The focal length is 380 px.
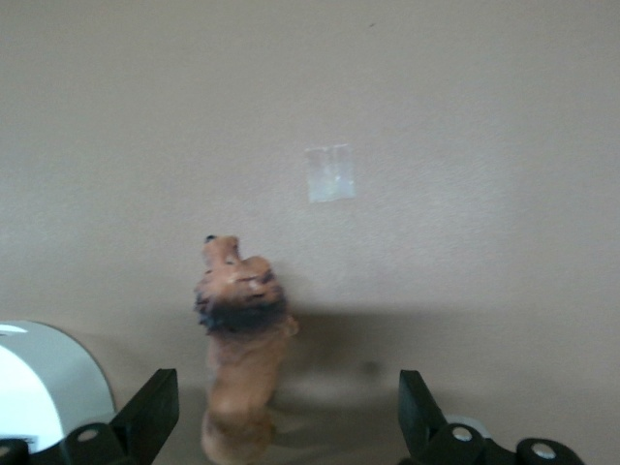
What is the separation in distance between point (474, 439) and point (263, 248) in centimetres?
12.9

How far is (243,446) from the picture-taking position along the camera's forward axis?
0.488 feet

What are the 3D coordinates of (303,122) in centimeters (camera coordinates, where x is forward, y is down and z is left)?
(20.2, -6.1, 0.5)

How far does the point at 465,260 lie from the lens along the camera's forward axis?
0.190m

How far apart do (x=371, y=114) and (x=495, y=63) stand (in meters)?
0.071

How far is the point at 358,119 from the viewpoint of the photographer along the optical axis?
0.657 feet

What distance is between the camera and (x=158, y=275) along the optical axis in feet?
0.658

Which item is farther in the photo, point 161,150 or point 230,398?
point 161,150

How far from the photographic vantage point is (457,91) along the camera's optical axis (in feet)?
0.649

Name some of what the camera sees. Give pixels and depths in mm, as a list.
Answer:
- lion statue (243, 350): 139 mm

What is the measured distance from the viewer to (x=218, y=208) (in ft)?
0.660

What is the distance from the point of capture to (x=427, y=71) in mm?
200

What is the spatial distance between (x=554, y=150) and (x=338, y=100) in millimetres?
115

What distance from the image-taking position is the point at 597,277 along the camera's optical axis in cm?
18.5

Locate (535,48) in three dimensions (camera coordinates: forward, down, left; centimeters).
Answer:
(19.7, -9.9, -11.8)

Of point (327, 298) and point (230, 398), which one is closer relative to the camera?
point (230, 398)

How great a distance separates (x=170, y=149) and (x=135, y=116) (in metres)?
0.029
